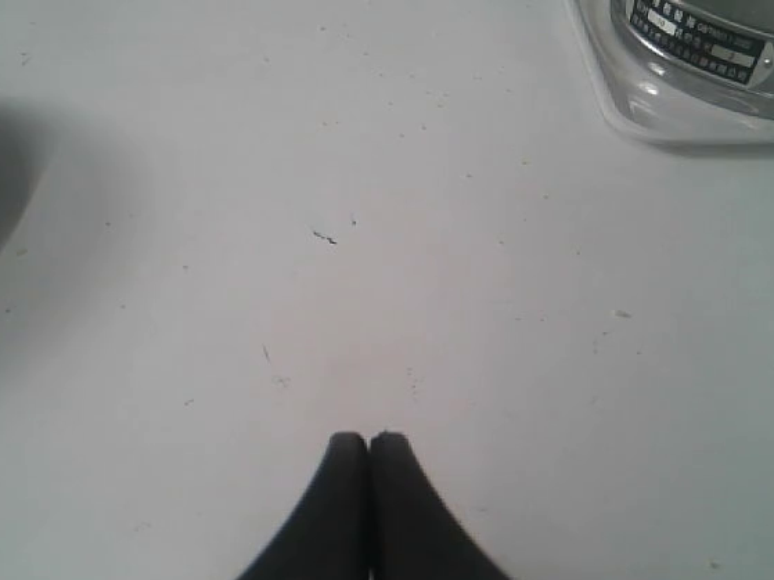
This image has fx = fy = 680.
[request] How long is a straight line from the fingertips to the sieve at <706, 21>, in m?
[reply] 0.33 m
[request] Quick one: depth of the tray at <666, 122>, in m?
[reply] 0.36 m
[request] Determine if the tray at <666, 122> is positioned left of the end effector. Answer yes or no.
[reply] No
